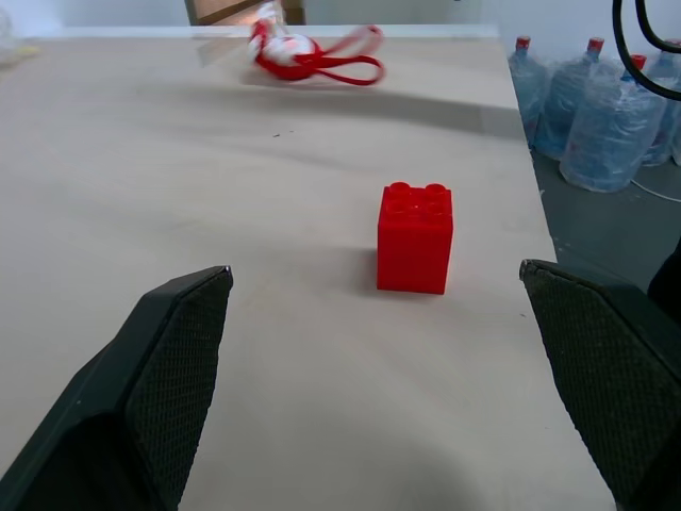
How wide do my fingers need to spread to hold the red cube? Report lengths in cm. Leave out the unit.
3.2

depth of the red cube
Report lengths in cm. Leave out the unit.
18.9

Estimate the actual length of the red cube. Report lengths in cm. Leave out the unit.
4.9

